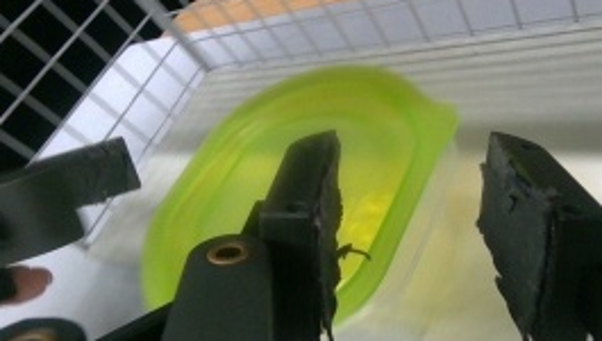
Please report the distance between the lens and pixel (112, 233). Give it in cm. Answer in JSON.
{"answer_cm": 31.8}

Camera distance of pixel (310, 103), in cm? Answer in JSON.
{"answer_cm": 18.8}

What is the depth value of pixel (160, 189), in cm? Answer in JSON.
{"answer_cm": 31.7}

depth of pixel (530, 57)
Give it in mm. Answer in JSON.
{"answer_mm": 212}

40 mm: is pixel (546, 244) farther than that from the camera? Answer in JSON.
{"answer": true}

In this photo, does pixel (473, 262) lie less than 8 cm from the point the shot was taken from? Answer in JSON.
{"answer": false}

